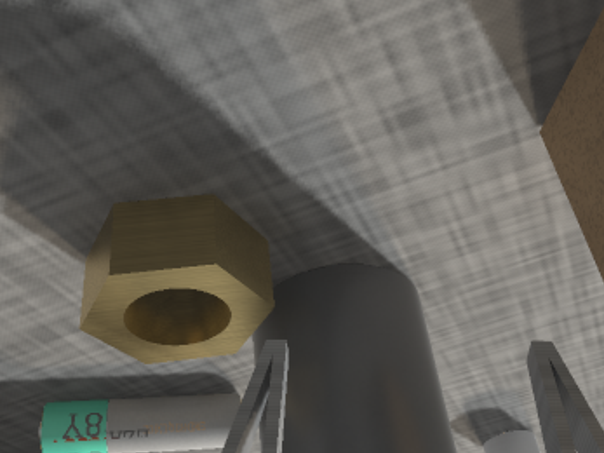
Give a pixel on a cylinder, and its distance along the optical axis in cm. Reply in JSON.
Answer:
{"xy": [362, 419], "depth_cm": 14.1}

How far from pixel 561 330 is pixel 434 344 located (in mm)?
36

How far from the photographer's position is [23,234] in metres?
0.147

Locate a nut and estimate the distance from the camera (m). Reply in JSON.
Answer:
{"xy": [173, 258], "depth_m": 0.133}

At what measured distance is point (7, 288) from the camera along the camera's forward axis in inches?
6.27

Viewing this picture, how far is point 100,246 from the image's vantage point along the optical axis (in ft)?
0.472

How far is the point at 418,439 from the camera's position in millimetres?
140

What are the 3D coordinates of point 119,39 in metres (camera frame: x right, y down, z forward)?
(-0.027, -0.028, 0.114)

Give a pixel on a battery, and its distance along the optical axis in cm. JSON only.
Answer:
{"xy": [136, 425], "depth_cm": 19.3}

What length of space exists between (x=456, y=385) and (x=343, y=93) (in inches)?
4.86

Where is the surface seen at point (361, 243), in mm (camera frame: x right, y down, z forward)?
(13, 4, 160)

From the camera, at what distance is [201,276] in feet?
0.440

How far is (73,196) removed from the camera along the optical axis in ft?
0.459

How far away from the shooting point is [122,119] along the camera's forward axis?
127mm

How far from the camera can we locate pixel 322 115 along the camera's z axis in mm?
130
